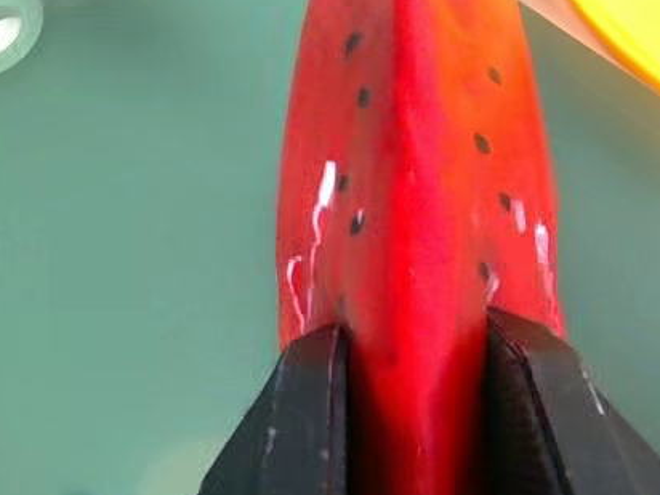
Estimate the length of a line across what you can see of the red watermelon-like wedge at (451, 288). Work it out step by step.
True size ≈ 5.2 cm
Edges: (279, 288), (555, 288)
Apparent size = 555 - 279 = 276 px
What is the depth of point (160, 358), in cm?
16.8
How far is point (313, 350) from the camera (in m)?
0.07
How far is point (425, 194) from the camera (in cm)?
7.4
